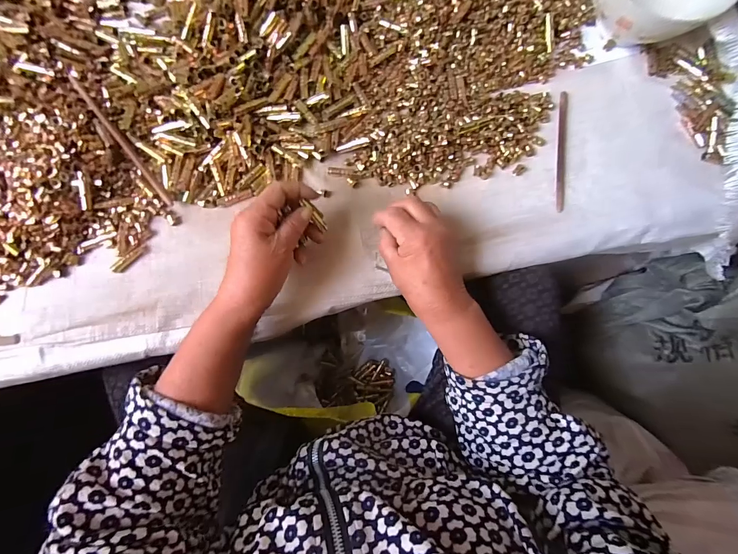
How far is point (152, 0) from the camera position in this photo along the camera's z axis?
485 mm

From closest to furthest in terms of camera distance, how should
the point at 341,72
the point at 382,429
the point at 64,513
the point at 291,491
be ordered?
the point at 64,513
the point at 291,491
the point at 382,429
the point at 341,72

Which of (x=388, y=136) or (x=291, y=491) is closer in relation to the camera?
(x=291, y=491)

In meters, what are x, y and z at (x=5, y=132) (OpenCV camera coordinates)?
(-0.417, -0.166, 0.411)

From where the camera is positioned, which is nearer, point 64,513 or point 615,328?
point 64,513

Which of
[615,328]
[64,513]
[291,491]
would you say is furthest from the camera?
[615,328]

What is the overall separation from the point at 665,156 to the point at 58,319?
27.49 inches

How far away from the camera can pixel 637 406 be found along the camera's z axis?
59.4 centimetres

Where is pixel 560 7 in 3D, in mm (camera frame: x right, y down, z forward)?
(233, -326, 424)

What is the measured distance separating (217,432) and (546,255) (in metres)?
0.37

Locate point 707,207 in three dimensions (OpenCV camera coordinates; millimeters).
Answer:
(368, -75, 374)

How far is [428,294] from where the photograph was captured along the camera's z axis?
327 mm

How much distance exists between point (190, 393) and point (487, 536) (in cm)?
25.1

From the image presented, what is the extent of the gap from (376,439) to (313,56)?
452 millimetres

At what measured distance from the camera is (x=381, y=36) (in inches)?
17.19

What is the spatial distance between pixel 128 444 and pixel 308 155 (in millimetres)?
326

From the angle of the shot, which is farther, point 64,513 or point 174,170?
point 174,170

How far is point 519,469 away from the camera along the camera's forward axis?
1.012 ft

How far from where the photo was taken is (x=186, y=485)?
0.29 meters

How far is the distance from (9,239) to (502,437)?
552 mm

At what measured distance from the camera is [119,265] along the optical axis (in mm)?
388

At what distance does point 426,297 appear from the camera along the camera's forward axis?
329 millimetres

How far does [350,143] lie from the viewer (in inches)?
15.98
